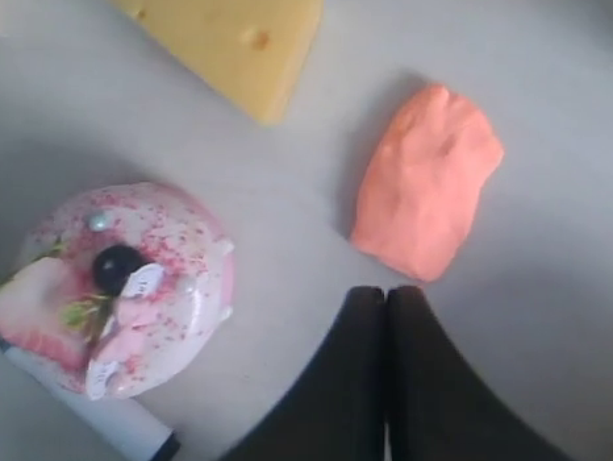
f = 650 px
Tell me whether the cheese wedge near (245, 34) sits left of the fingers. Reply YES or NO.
YES
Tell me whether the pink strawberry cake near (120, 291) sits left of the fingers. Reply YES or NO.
YES
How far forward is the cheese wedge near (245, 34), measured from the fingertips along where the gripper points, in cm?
12.5 cm
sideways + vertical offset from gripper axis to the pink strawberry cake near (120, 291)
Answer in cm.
left 8.3 cm, down 3.9 cm
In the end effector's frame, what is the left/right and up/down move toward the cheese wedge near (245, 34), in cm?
left 4.7 cm, up 3.4 cm
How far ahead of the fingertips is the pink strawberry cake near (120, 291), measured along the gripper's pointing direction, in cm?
7.8 cm
